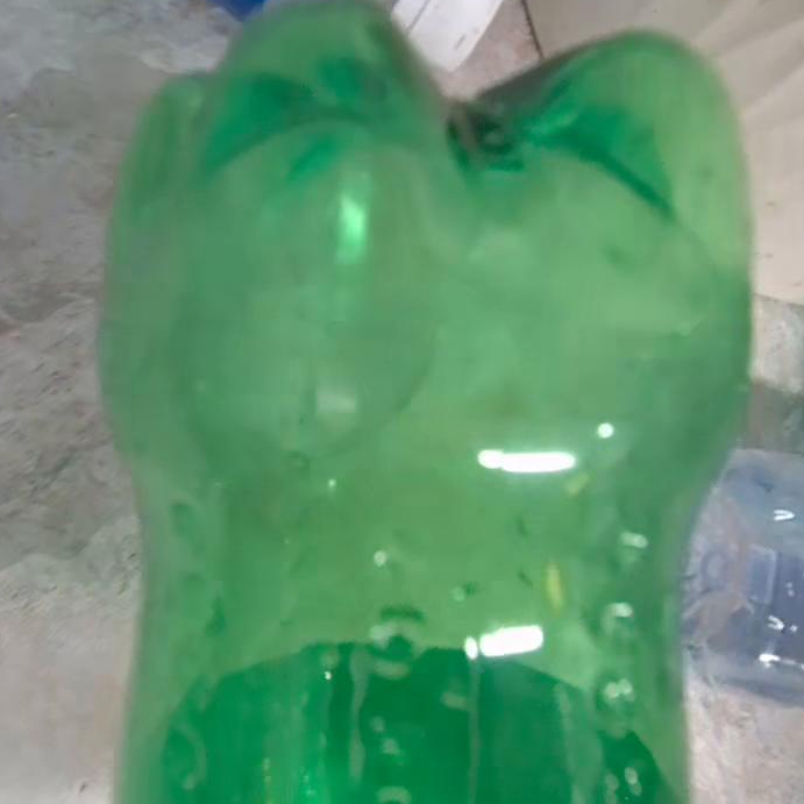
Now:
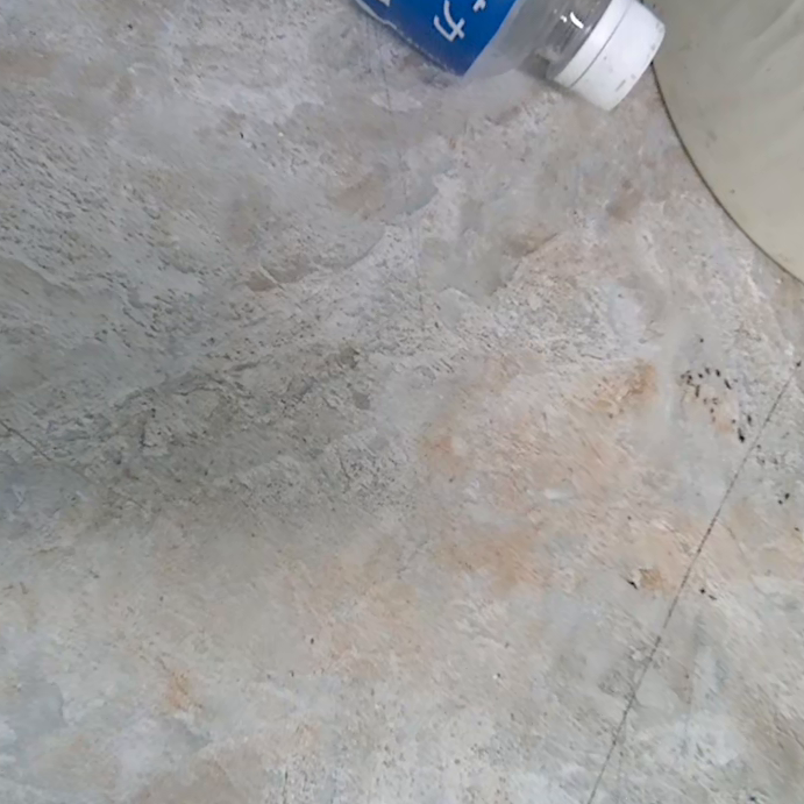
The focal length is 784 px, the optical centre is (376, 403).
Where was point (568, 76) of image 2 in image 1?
[394, 26]
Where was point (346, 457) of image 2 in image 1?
[122, 546]
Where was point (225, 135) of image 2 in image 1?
out of view
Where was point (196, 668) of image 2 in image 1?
out of view
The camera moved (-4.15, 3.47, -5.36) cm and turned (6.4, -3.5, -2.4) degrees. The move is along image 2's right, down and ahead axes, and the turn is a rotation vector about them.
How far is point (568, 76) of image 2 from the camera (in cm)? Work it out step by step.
Same point in image 1: (394, 26)
Lens distortion: small, but non-square pixels can throw off triangulation
Estimated depth ≈ 24.8 cm
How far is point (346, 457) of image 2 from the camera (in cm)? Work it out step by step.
Same point in image 1: (122, 546)
Lens distortion: small, but non-square pixels can throw off triangulation
Estimated depth ≈ 23.7 cm
